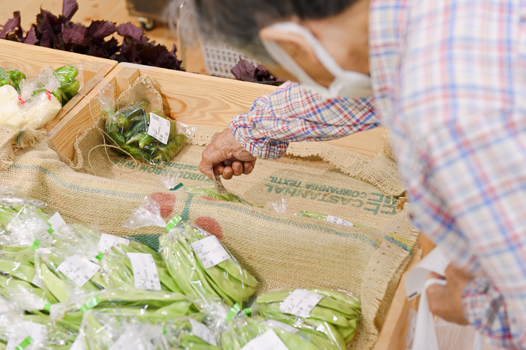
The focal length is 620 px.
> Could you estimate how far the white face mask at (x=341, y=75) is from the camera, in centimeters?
69.2 cm
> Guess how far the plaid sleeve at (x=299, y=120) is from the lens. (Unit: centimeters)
99.3 cm
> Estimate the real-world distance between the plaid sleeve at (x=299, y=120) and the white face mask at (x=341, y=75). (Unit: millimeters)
303 mm
